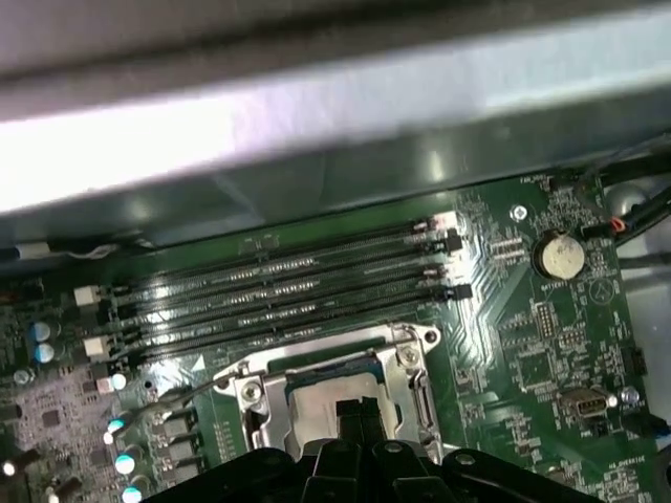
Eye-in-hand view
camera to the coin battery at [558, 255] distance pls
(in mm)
186 millimetres.
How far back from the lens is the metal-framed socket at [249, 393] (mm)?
178 millimetres.
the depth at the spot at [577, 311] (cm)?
19.2 centimetres.
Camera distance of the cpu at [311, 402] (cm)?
17.6 centimetres.
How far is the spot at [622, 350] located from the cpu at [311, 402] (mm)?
147 millimetres.
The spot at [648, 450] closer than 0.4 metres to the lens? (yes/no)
Yes.
